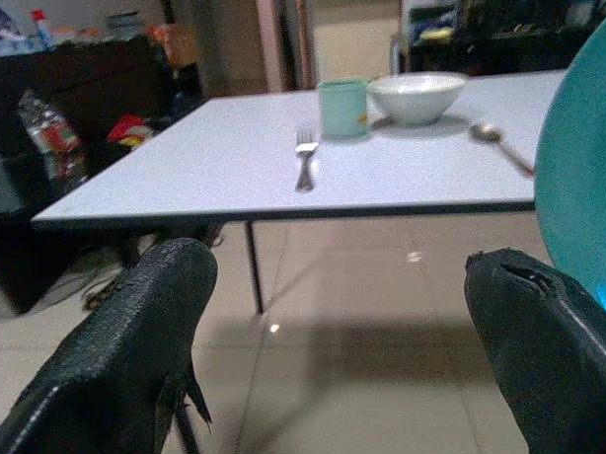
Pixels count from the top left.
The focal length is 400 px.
The distance of pixel (176, 387) from the spoon located at (487, 133) is about 0.55 m.
The distance from the camera to the spoon located at (487, 133) is 0.53 m.
Of pixel (62, 140) and pixel (579, 93), the one sitting further away is pixel (62, 140).
The distance separating pixel (62, 140) and pixel (79, 342) is roughly 1.81 m.
Of pixel (79, 342) and pixel (578, 165), the lower depth value goes to pixel (79, 342).
The depth of pixel (272, 374) is 0.98 m.
Pixel (176, 387) sits 0.07 m from the camera.
